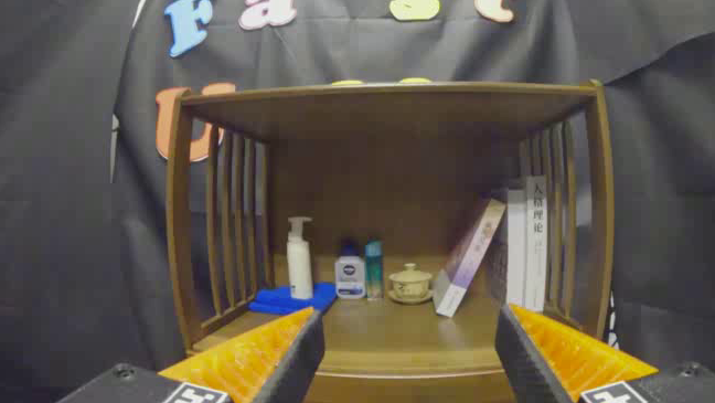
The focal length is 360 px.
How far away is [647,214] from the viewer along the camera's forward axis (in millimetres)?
768

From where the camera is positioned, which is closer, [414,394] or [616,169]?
[414,394]

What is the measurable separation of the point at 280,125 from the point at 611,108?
1.030 meters

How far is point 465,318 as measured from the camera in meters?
0.564

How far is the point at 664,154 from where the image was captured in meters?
0.690

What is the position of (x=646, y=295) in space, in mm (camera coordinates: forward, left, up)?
(739, -810, -346)

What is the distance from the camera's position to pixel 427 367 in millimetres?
403

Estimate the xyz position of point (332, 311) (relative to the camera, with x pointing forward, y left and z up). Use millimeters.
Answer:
(638, 52, -238)

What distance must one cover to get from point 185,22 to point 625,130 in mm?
1656

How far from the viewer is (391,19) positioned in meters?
1.162

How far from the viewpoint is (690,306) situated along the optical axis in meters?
0.561

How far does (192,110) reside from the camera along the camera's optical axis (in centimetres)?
45.4

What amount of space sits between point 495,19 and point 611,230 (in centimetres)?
119.2

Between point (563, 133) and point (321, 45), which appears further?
point (321, 45)

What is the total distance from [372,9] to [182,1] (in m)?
0.818

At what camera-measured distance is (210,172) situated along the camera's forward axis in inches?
20.86

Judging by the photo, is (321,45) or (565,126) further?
(321,45)
